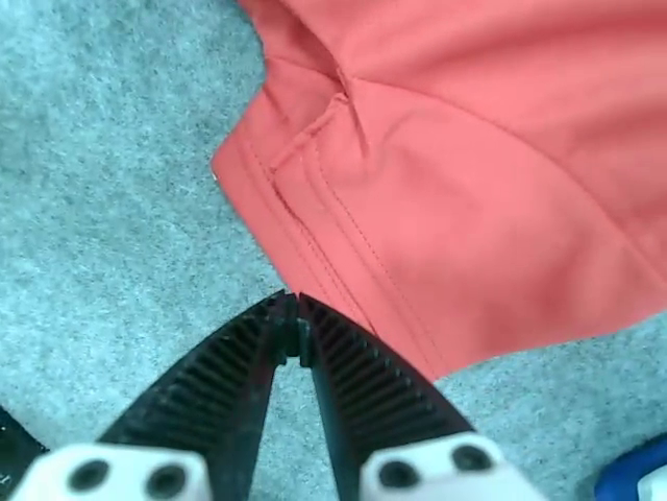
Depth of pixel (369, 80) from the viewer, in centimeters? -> Pixel (369, 80) has a depth from the camera of 15.1cm.
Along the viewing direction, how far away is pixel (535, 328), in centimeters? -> The estimated depth of pixel (535, 328) from the camera is 19.0cm.
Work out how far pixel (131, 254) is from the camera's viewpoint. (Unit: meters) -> Seen from the camera, pixel (131, 254) lies at a depth of 0.180m.
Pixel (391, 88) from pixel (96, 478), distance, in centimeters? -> The distance separating pixel (391, 88) and pixel (96, 478) is roughly 13.0cm.
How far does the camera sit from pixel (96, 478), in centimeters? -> Pixel (96, 478) has a depth from the camera of 7.2cm.
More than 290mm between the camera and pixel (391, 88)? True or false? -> False
